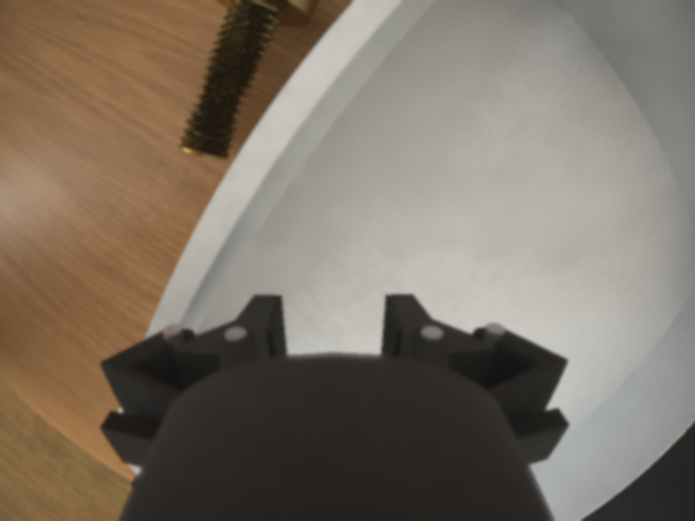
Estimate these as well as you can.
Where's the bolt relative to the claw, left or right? left
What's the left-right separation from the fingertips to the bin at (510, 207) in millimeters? right 75mm
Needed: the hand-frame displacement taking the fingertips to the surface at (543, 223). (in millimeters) right 94mm, up 21mm and forward 44mm
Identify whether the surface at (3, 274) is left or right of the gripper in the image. left
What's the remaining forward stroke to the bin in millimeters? roughly 45mm
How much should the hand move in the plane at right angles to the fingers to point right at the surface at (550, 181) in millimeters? right 95mm and up 40mm
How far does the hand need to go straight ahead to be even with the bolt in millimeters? roughly 29mm
